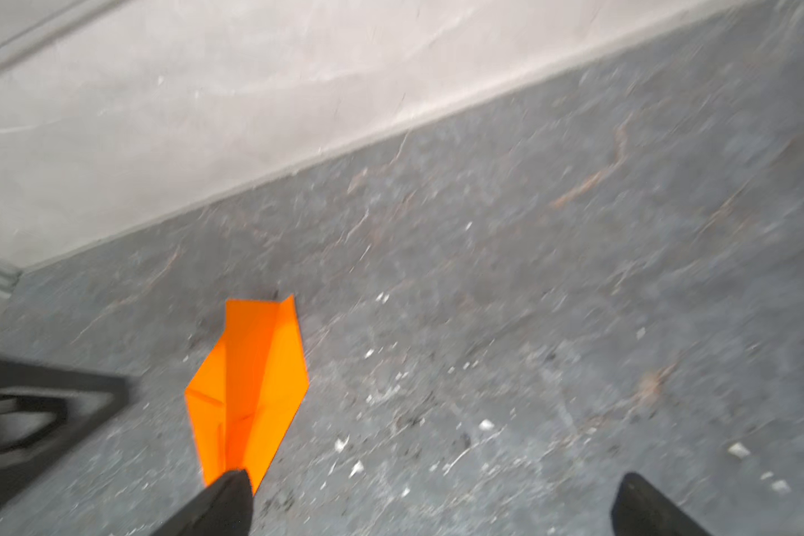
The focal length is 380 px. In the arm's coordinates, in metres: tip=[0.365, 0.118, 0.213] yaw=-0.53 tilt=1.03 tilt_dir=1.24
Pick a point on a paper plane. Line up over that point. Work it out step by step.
Paper plane: at (248, 386)
Spot straight below the gripper: (520, 502)
Error right in the picture ≈ -0.241 m
Error up in the picture ≈ 0.092 m
Picture right, in the arm's axes = (cos(yaw), sin(yaw)) = (cos(-0.53), sin(-0.53)) = (0.863, -0.506)
Picture up, in the arm's axes = (-sin(yaw), cos(yaw)) = (0.506, 0.863)
Move = error right · picture right + error up · picture up = -0.241 · (0.863, -0.506) + 0.092 · (0.506, 0.863) = (-0.161, 0.201) m
New position = tip + move = (0.365, 0.118) + (-0.161, 0.201) = (0.204, 0.319) m
Length of the move = √((-0.161)² + 0.201²) = 0.258 m
Lined up to begin with (within 0.02 m)? 0.258 ≥ 0.02, so no
